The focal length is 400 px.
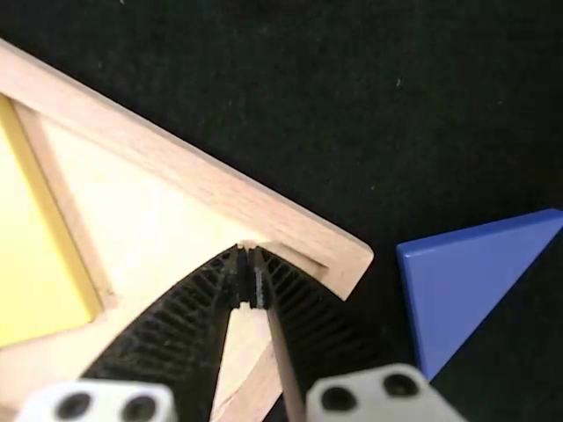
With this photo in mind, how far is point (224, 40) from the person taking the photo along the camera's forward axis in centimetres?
10.5

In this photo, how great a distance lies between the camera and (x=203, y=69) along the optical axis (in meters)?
0.107

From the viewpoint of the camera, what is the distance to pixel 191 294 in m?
0.103

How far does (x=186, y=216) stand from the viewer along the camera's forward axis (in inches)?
4.65

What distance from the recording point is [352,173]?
0.381ft

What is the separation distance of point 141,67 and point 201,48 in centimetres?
1.7

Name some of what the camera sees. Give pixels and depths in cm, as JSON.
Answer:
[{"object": "large blue triangle", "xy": [475, 281], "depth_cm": 11.8}, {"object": "yellow triangle", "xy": [35, 255], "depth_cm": 11.1}]

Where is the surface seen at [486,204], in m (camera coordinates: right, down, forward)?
(0.063, 0.000, 0.120)

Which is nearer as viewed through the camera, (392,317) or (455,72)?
(455,72)

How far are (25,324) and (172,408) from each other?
0.072 m

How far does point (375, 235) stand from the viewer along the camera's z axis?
0.399 feet

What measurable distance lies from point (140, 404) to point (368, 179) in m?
0.081

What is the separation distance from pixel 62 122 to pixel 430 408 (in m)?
0.107

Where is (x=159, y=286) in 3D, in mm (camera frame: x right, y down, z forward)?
(-36, 25, 124)

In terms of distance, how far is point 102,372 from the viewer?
3.14 inches

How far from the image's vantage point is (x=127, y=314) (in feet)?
0.415
